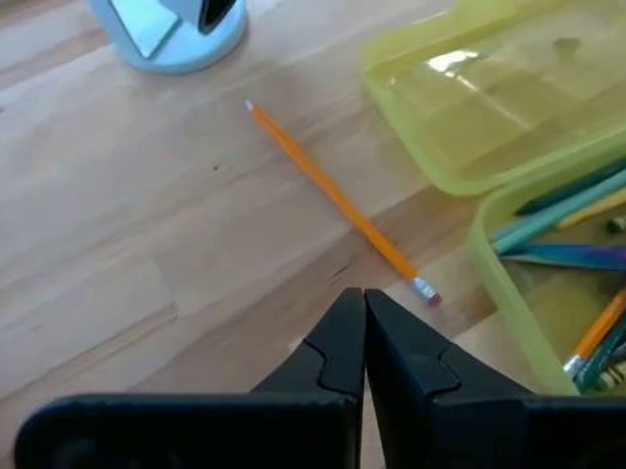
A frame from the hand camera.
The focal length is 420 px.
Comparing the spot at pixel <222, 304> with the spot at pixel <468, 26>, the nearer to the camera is the spot at pixel <222, 304>.
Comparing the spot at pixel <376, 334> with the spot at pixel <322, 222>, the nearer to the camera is the spot at pixel <376, 334>.
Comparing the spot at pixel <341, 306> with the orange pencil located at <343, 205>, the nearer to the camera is the spot at pixel <341, 306>.
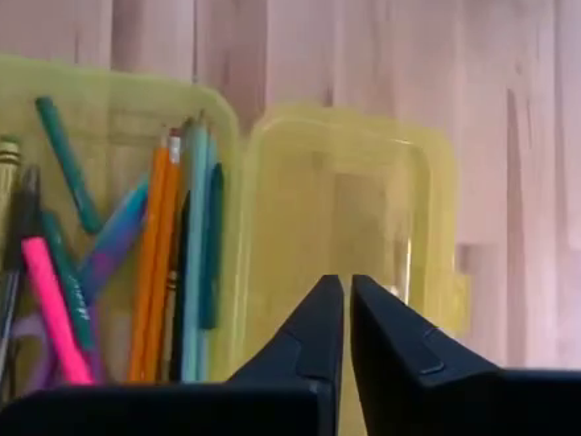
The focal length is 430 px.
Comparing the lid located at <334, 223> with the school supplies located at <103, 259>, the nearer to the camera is the school supplies.
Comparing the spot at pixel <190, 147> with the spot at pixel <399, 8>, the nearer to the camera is the spot at pixel <190, 147>.
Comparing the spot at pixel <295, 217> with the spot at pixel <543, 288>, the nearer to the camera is the spot at pixel <295, 217>.
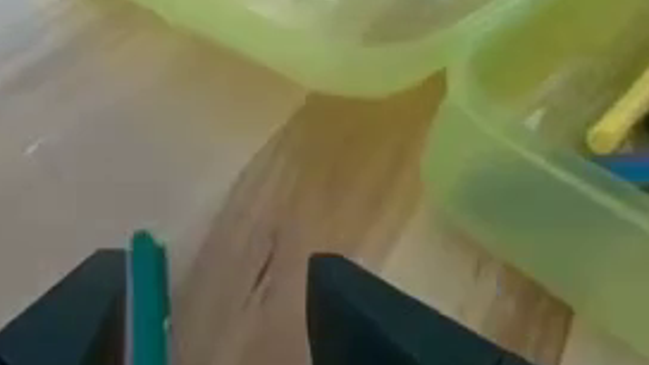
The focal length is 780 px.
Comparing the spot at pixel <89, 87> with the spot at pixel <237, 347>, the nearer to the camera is the spot at pixel <237, 347>.
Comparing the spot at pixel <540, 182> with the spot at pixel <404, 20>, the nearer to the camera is the spot at pixel <540, 182>.
